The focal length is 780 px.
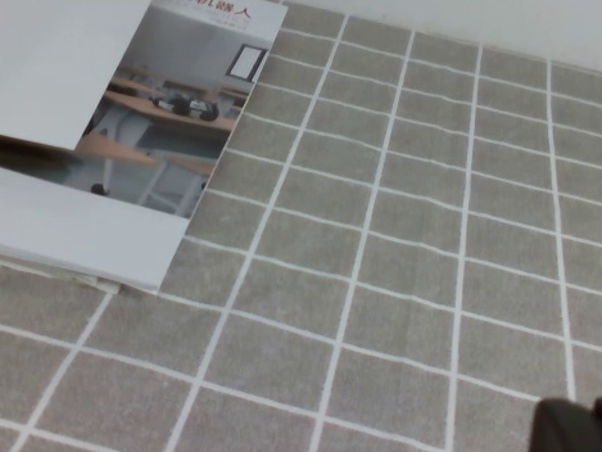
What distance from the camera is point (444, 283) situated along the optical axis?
369 mm

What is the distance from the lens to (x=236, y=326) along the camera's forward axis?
0.324m

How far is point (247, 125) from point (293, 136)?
0.088 feet

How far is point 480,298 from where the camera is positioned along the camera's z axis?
365 mm

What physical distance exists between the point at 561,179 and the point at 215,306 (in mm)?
231

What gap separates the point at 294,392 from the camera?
0.304 meters

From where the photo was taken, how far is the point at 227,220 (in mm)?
375

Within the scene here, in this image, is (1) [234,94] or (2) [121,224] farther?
(1) [234,94]

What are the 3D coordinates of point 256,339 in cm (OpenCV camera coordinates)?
(-1.9, 4.7, 32.0)

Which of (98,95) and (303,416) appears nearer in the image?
(303,416)

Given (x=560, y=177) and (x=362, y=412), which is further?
(x=560, y=177)

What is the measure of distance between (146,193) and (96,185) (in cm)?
2.3

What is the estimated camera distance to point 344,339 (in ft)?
1.082

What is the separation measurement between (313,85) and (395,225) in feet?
0.433

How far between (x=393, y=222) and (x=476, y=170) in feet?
0.256

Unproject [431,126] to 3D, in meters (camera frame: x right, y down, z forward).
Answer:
(0.079, -0.060, 0.474)

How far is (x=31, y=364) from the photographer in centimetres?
29.0

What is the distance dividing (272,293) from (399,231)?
84 millimetres

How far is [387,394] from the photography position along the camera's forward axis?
31.2 centimetres

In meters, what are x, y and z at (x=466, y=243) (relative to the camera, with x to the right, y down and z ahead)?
(0.083, 0.009, 0.394)

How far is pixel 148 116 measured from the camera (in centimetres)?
40.9
